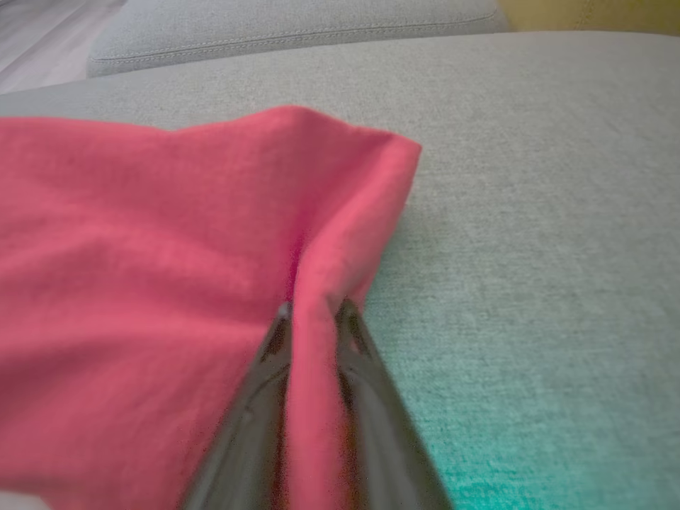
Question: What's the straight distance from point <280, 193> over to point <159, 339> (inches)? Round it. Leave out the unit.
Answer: 2

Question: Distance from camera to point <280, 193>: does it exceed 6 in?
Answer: nope

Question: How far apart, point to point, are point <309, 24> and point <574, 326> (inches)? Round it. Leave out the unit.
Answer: 17

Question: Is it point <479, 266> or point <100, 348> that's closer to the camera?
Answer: point <100, 348>

